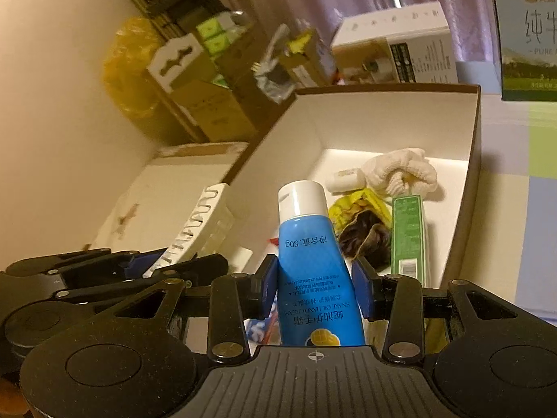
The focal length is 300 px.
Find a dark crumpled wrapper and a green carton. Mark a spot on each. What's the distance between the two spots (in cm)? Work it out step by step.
Dark crumpled wrapper: at (367, 239), depth ≈ 27.0 cm
Green carton: at (409, 234), depth ≈ 25.2 cm
Gap in the image plane ≈ 3.5 cm
Depth gap = 27.0 − 25.2 = 1.8 cm
Total distance = √(gap in the image plane² + depth gap²) = √(3.5² + 1.8²) = 3.9 cm
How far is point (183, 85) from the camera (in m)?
1.018
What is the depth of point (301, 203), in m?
0.151
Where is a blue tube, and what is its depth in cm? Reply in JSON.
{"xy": [312, 267], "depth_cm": 12.7}
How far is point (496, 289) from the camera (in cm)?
23.0
